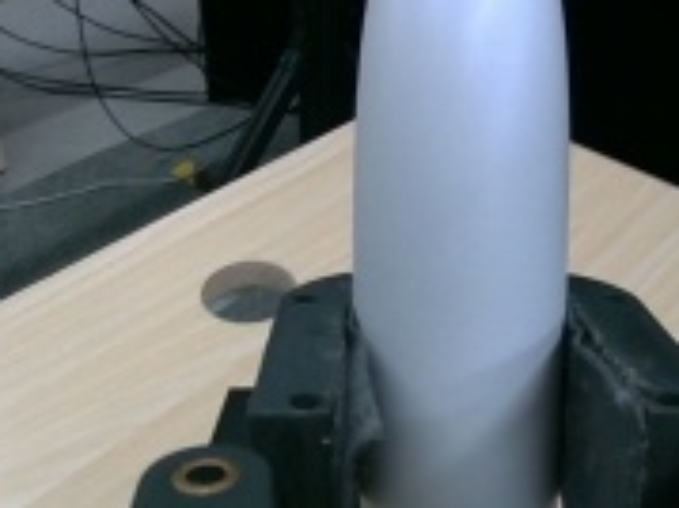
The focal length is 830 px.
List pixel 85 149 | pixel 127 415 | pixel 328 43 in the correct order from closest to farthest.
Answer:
pixel 127 415 < pixel 328 43 < pixel 85 149

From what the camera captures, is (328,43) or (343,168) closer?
(343,168)

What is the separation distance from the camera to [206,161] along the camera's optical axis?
1.748m

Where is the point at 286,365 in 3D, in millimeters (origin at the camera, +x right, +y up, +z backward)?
(-5, -11, -79)

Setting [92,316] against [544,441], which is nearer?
[544,441]

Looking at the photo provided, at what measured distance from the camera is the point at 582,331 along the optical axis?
3.45 inches

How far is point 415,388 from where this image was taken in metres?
0.087

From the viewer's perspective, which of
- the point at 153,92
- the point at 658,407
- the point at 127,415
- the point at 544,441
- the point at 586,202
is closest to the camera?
the point at 658,407

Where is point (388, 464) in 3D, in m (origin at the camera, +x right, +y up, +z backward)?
(0.006, -0.023, -0.090)

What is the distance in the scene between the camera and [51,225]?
1581 millimetres

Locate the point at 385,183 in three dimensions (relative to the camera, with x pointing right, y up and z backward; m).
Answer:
(0.005, 0.007, -0.086)

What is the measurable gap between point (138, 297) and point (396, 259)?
0.363 meters

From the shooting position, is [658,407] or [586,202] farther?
[586,202]

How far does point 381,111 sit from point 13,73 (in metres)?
2.105

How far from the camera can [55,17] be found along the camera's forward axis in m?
2.134

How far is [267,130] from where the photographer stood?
4.902ft

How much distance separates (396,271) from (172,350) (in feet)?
1.084

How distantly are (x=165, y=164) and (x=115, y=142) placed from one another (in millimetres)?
147

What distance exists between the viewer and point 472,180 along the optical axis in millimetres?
83

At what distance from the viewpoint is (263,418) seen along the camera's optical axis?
70 millimetres

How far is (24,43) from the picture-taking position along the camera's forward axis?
2074 mm

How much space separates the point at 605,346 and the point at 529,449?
0.050 ft
